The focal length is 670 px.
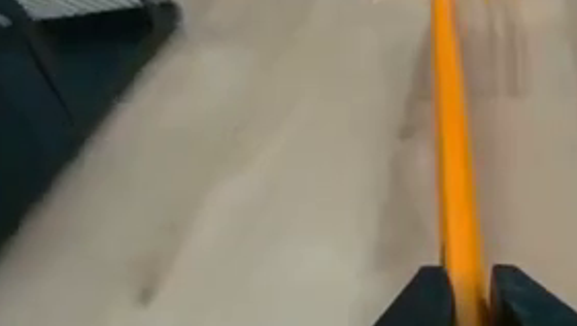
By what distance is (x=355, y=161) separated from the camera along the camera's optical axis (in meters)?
0.17

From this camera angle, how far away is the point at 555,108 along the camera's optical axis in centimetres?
17.1

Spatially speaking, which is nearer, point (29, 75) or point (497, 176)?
point (497, 176)

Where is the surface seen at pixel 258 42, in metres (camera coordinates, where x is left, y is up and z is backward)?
(0.010, 0.043, -0.247)

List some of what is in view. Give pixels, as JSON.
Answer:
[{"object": "orange pencil", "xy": [448, 135]}]

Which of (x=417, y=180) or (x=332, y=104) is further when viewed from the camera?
(x=332, y=104)

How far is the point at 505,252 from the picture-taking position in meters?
0.13

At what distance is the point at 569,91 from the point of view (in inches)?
6.91

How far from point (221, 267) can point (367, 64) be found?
3.63 inches

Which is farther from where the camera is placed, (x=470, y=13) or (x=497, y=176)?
(x=470, y=13)

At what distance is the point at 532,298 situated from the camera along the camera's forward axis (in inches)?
3.34

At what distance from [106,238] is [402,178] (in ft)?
0.24

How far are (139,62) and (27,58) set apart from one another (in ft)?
0.18

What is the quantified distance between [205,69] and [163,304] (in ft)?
0.36

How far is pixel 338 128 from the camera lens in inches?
7.36

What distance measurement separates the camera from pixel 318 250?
14.7 cm

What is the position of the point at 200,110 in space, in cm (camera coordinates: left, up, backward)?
(2.6, 1.6, -21.4)

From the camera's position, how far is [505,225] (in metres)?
0.14
